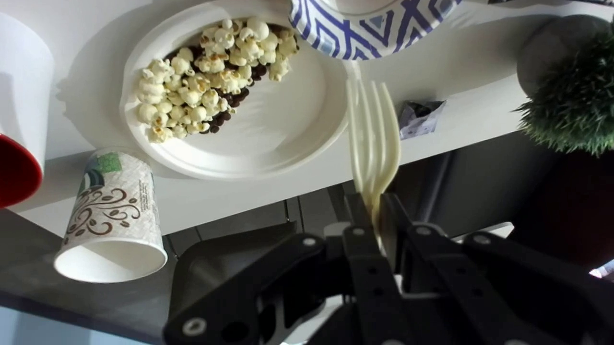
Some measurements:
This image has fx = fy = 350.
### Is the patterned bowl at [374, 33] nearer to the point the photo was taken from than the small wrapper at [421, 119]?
Yes

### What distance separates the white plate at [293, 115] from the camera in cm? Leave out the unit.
38.2

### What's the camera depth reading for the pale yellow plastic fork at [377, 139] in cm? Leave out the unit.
17.6

